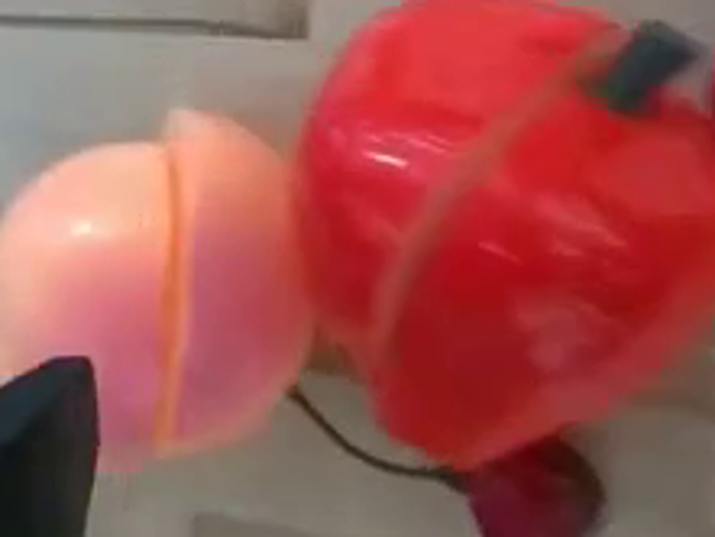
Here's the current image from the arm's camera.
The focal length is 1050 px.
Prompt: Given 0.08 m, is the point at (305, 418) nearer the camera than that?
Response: No.

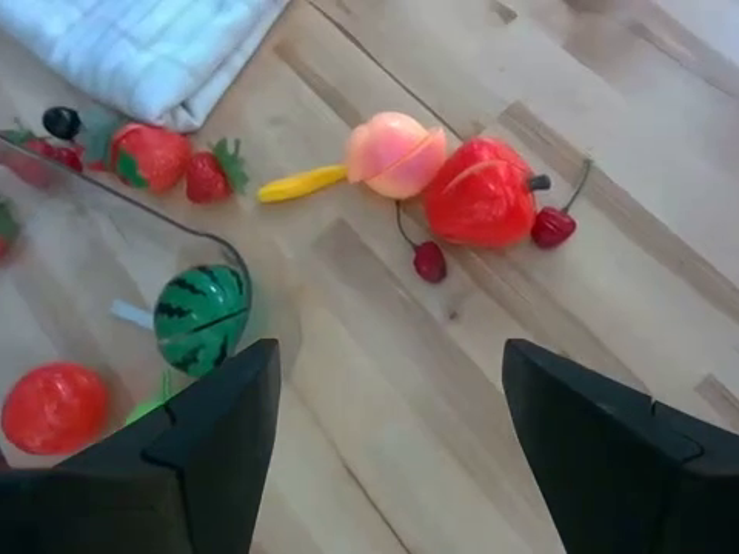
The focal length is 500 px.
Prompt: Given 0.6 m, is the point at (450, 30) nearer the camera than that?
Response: Yes.

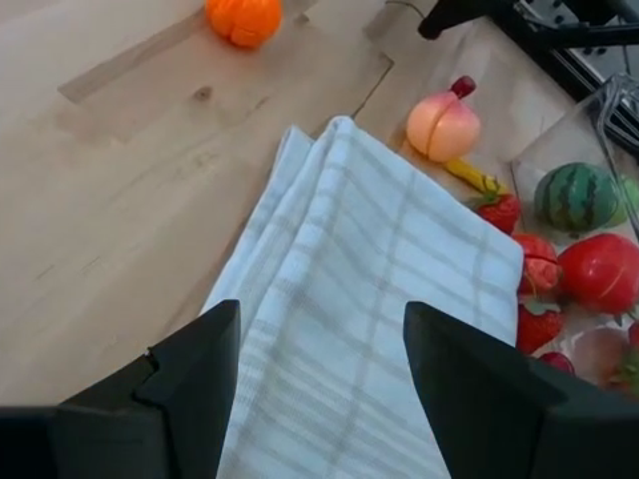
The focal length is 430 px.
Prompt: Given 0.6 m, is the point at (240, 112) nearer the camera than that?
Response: Yes.

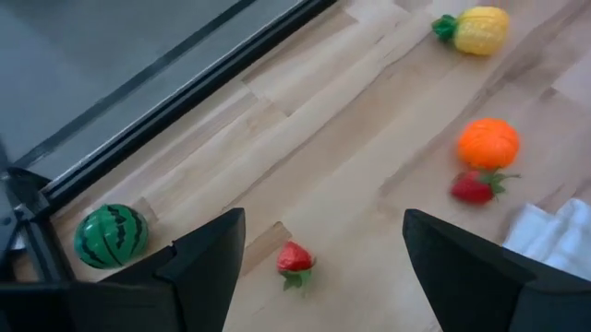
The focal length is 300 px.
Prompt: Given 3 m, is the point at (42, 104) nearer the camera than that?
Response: Yes.

